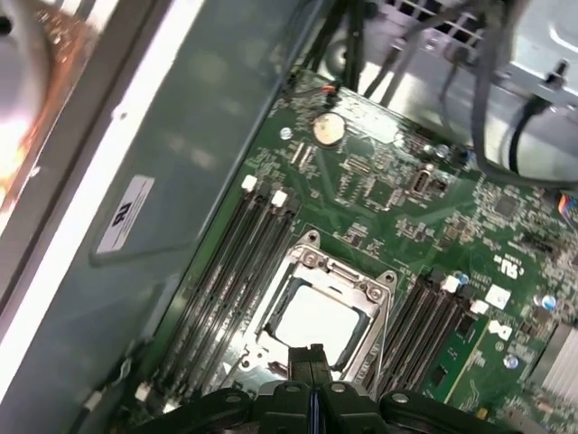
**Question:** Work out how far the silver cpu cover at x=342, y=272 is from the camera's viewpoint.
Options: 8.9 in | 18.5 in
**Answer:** 8.9 in

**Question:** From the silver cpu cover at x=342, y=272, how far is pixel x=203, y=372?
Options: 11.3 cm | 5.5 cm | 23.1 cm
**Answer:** 11.3 cm

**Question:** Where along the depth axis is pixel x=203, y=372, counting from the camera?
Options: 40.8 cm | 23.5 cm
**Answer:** 23.5 cm

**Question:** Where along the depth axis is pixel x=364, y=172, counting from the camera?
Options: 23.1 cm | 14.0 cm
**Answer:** 23.1 cm

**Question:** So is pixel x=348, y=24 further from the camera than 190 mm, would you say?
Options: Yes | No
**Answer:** Yes

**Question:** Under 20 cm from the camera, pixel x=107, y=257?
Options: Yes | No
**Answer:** Yes

